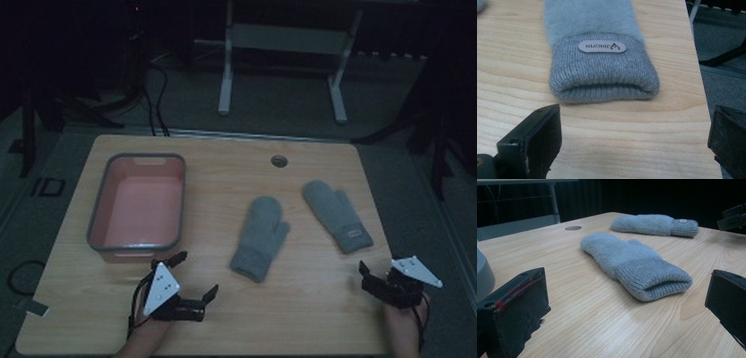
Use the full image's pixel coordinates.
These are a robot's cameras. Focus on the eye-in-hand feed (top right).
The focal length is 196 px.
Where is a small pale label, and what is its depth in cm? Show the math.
Location: (602, 46)
Edges: (578, 46), (625, 46)
Size in pixels = 625 - 578 = 47 px
Real size ≈ 3.8 cm
Depth = focal length · real size / size in pixels = 196 · 3.8 / 47 = 15.8 cm
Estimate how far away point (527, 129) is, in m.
0.07
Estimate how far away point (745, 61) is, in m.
1.26
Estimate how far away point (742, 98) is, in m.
1.05
